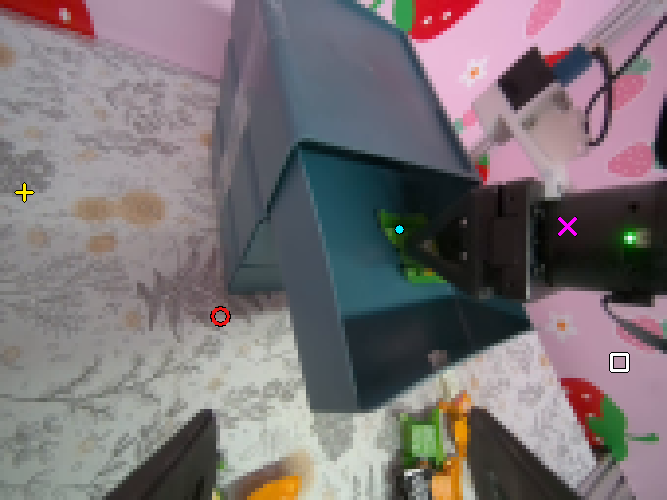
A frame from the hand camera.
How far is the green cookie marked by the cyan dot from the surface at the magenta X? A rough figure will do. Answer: 13 cm.
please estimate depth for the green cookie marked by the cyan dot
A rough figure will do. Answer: 26 cm.
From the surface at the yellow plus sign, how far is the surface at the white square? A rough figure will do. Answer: 95 cm.
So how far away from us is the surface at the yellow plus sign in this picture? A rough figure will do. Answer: 29 cm.
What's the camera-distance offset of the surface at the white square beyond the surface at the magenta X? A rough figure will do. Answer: 39 cm.
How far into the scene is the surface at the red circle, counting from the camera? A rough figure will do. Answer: 31 cm.
